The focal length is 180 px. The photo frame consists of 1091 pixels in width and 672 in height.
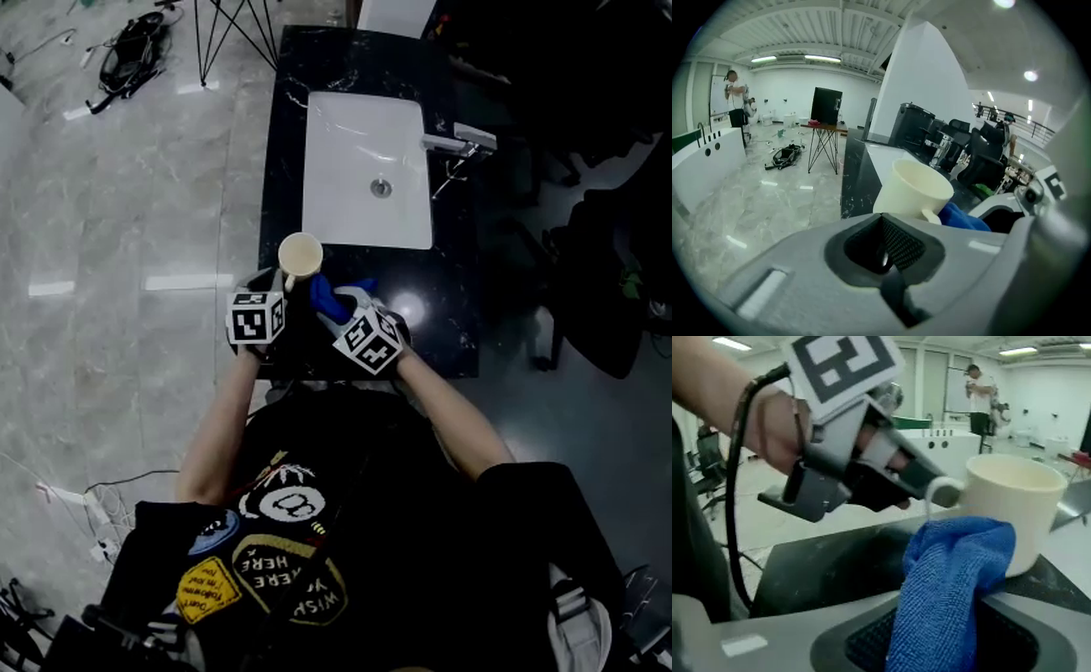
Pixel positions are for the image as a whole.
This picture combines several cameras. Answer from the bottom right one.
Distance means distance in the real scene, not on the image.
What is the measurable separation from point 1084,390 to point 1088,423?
152.39 inches

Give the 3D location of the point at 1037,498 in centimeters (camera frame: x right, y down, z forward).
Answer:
(9.9, -0.4, 8.6)

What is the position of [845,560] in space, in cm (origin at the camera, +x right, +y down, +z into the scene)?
(-3.9, 5.7, 18.8)

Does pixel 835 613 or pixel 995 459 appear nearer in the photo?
pixel 835 613

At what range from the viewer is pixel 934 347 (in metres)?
4.033

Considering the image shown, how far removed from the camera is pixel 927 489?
143 millimetres

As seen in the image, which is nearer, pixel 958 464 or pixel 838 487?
pixel 838 487

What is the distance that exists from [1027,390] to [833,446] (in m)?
6.423

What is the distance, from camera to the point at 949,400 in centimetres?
318.4

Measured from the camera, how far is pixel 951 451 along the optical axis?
92.86 inches

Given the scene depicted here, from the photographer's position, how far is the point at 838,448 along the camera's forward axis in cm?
11.6

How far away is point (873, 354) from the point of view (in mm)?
94

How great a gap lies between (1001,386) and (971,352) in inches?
63.44

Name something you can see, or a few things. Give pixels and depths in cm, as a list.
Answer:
- marker cube [843,349]: 9.3 cm
- mug [1015,505]: 9.5 cm

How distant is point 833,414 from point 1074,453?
5.396 feet

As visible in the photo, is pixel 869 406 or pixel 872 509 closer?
pixel 869 406

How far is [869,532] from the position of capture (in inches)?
8.58

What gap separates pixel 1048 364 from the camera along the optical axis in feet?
8.220
